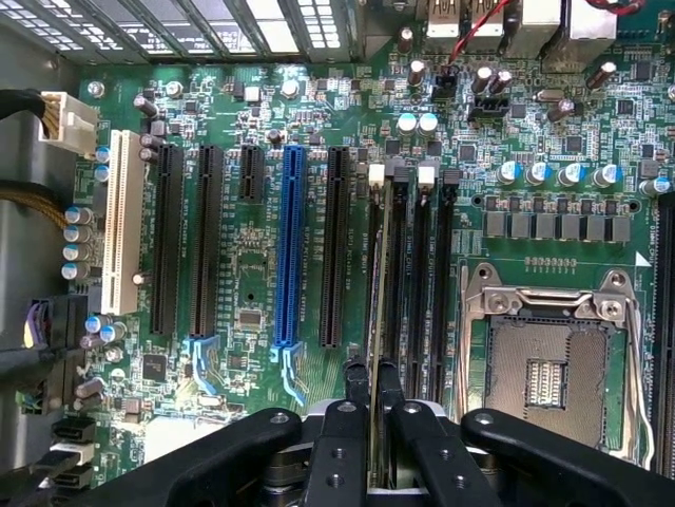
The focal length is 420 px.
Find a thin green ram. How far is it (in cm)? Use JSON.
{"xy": [372, 306], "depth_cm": 18.7}
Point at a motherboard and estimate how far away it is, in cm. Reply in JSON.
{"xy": [243, 285], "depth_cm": 19.8}
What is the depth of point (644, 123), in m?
0.178
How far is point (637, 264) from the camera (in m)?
0.177
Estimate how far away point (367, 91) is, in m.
0.192
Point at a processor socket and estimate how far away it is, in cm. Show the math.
Pixel: (548, 370)
Edges: (458, 360), (642, 368)
Apparent size = sqrt((642 - 458)^2 + (368 - 360)^2) = 184 px
Physical size: about 7.6 cm
Distance from the camera = focal length * physical size / apparent size = 420 * 7.6 / 184 = 17.3 cm
